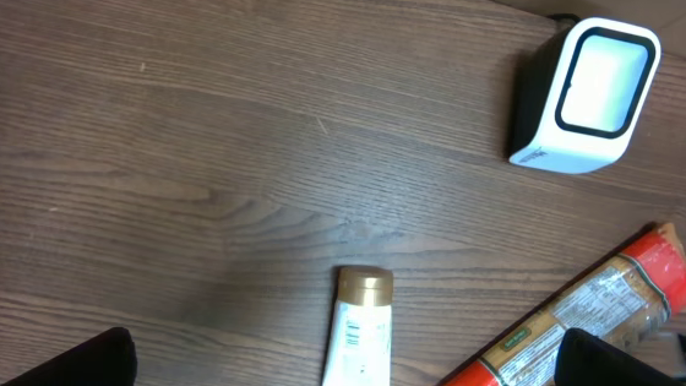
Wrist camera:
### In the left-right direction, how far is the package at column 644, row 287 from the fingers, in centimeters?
right 30.7 cm

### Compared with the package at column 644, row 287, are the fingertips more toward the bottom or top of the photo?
bottom

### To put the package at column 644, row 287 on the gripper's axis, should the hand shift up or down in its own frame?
down

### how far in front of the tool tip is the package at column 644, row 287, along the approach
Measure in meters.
0.251 m

